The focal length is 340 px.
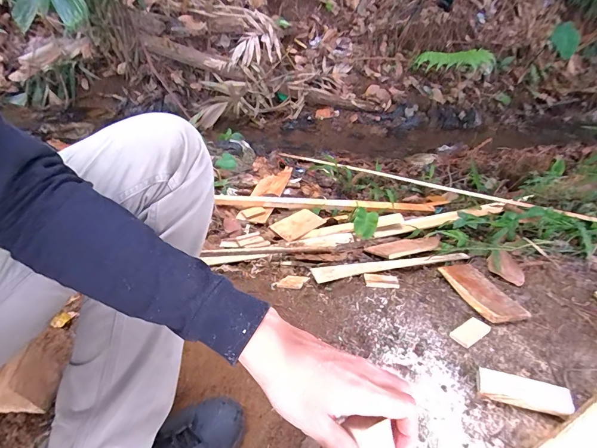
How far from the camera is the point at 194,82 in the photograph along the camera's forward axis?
2.305 m

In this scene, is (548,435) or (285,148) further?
(285,148)

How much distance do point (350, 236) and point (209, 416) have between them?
642 millimetres

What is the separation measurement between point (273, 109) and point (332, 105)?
418 mm

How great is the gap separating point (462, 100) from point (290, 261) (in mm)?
2212

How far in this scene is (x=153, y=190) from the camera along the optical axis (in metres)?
0.379

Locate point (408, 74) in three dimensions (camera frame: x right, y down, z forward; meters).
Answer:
(0.828, -1.126, 2.578)

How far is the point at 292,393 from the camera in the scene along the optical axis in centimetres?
26.8

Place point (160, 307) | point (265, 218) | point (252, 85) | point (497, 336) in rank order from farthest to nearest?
point (252, 85), point (265, 218), point (497, 336), point (160, 307)

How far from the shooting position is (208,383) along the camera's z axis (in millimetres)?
548

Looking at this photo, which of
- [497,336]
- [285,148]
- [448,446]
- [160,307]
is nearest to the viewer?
[160,307]

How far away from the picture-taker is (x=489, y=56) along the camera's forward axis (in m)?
2.368

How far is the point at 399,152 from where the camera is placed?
6.854 ft

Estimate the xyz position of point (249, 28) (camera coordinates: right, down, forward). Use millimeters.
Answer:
(-343, -1363, 2377)

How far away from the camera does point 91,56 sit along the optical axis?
2220 millimetres

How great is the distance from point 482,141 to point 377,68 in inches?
40.41

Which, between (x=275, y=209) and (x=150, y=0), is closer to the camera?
(x=275, y=209)

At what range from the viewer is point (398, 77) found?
255.5cm

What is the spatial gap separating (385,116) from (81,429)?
244.7 cm

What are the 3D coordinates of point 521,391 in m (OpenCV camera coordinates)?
(0.324, 0.244, 0.496)

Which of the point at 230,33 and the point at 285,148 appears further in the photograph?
the point at 230,33

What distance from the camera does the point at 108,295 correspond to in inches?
11.26

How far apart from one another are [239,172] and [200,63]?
4.367 feet
